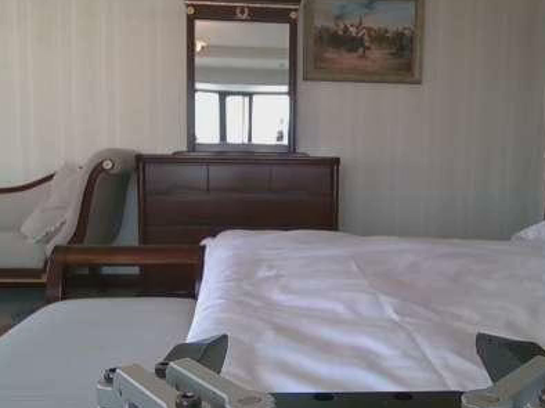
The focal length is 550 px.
depth reading for the spot at pixel <162, 260> ... 1.69m.
the spot at pixel <17, 346> distance from viewpoint ... 1.21m.
the spot at pixel <502, 0> depth ... 3.59m.
viewer distance to the spot at pixel <540, 83> ... 3.64m.
Distance (the spot at pixel <162, 260>, the spot at pixel <364, 267>) ... 0.76m.
the spot at pixel <364, 267> observed depth ... 1.14m.
the spot at pixel <502, 0> / the spot at pixel <17, 346> distance ... 3.60m.
